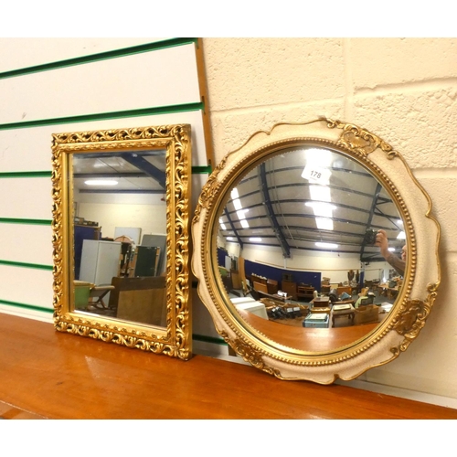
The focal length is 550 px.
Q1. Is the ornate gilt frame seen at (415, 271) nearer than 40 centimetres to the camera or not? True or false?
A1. false

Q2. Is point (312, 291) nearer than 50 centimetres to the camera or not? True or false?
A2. false

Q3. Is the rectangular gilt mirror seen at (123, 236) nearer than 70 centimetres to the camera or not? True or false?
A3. false

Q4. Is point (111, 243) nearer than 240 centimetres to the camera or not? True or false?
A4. true

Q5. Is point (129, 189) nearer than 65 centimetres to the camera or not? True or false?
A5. false

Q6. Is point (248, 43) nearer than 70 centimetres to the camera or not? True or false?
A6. false

